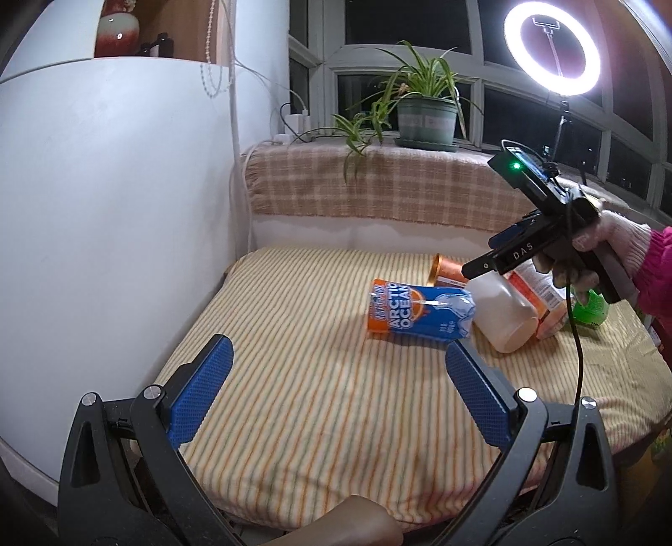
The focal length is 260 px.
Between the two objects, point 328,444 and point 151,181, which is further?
point 151,181

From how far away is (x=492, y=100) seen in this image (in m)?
0.851

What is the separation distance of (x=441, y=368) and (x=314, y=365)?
0.142 metres

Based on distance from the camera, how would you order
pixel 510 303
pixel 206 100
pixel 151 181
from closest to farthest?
pixel 510 303
pixel 151 181
pixel 206 100

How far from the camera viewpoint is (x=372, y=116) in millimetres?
370

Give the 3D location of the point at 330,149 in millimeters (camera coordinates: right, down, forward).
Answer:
(-12, -212, 440)

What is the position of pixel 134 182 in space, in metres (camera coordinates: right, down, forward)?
(-0.260, -0.107, 0.244)

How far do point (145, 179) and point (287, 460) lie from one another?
0.364 meters

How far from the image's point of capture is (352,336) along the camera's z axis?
310 mm

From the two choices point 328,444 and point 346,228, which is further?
point 346,228

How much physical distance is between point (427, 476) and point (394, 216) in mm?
420

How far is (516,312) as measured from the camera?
23.8 centimetres

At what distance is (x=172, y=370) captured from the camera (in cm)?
25.3

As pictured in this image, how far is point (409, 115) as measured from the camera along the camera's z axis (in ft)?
1.533

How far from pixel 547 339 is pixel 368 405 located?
0.275 m

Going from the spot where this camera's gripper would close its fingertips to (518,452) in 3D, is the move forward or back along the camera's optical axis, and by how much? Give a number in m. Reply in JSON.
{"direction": "back", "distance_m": 0.090}

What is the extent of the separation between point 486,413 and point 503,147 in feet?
0.727

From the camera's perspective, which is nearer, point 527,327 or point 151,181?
point 527,327

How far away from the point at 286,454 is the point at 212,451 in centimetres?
7.1

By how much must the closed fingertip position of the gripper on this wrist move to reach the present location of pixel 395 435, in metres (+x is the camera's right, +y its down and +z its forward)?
(0.053, 0.119, 0.064)

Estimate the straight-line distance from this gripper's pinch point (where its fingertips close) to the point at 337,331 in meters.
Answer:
0.194

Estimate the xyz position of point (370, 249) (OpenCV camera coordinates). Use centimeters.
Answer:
(6.7, -3.2, 52.1)

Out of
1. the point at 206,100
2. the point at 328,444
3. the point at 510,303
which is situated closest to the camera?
the point at 328,444

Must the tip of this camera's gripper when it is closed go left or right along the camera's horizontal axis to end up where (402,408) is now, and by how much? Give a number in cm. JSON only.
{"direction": "right", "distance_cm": 6.5}

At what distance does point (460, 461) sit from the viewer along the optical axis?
16.0 cm

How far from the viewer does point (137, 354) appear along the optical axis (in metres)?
0.263

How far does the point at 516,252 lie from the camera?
19.9cm
